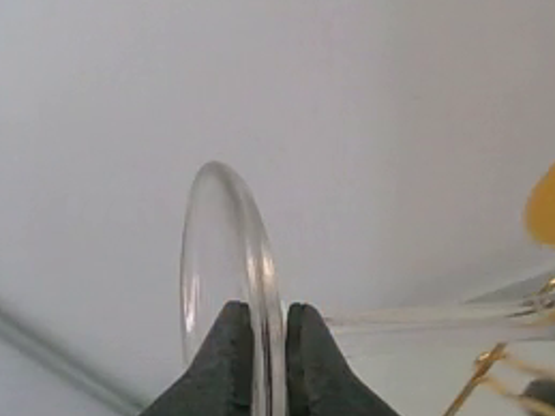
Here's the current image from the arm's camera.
* **front-most of the spot at (x=553, y=185), the spot at (x=161, y=380):** the spot at (x=553, y=185)
* **farther from viewpoint the spot at (x=382, y=224) vs the spot at (x=181, y=11):** the spot at (x=382, y=224)
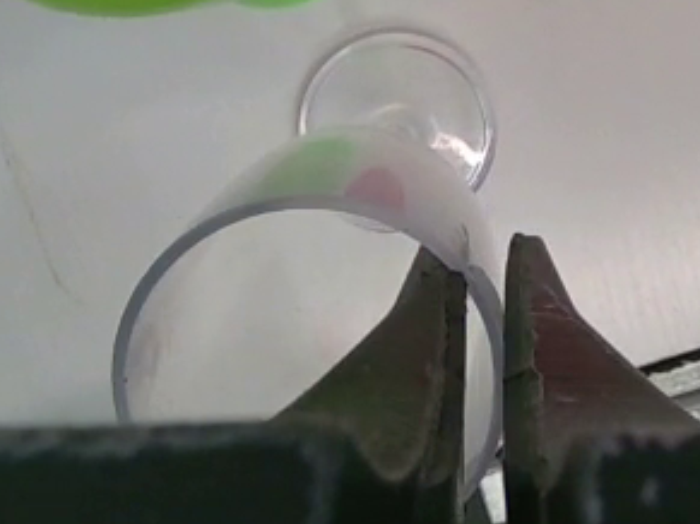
* **front-most of the spot at (x=265, y=106), the spot at (x=446, y=301):** the spot at (x=446, y=301)
* **farther from viewpoint the spot at (x=133, y=284) vs the spot at (x=30, y=486):** the spot at (x=133, y=284)
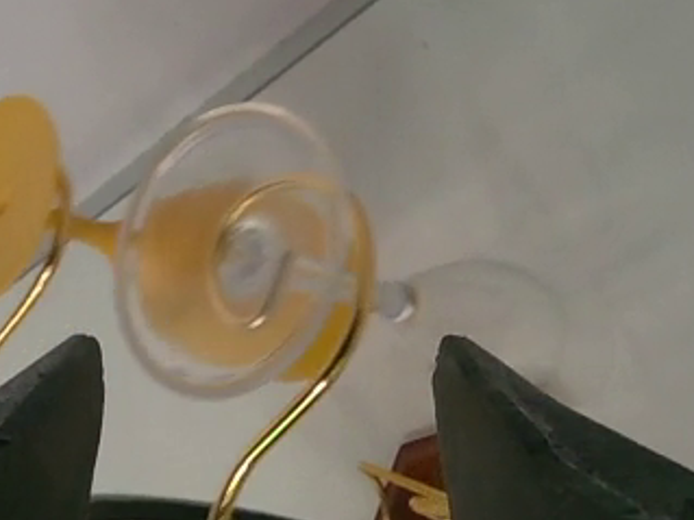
* **front-most of the spot at (x=140, y=77), the spot at (x=679, y=455):** the spot at (x=679, y=455)
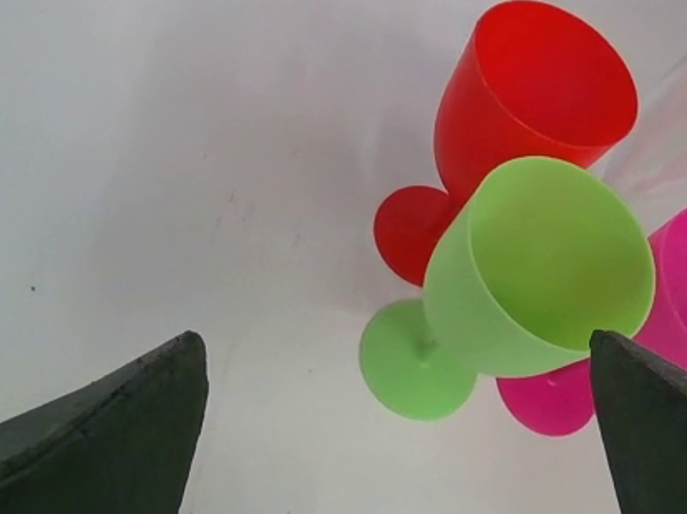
* **front-most of the spot at (x=256, y=189), the spot at (x=656, y=383):** the spot at (x=656, y=383)
